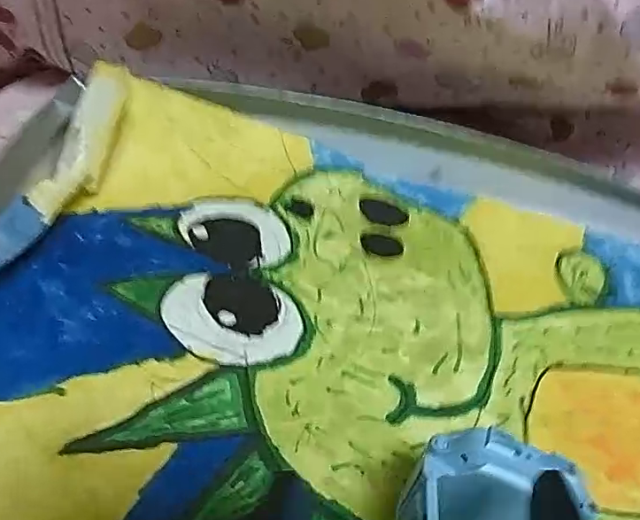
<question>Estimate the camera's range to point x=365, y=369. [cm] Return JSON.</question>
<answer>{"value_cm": 19.4}</answer>
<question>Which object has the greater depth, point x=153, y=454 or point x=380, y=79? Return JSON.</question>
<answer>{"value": "point x=380, y=79"}</answer>
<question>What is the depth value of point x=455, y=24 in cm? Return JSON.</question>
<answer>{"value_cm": 21.9}</answer>
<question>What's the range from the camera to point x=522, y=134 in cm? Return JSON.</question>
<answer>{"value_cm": 33.5}</answer>
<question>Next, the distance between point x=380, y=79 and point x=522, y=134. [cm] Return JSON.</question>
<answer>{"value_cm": 11.3}</answer>
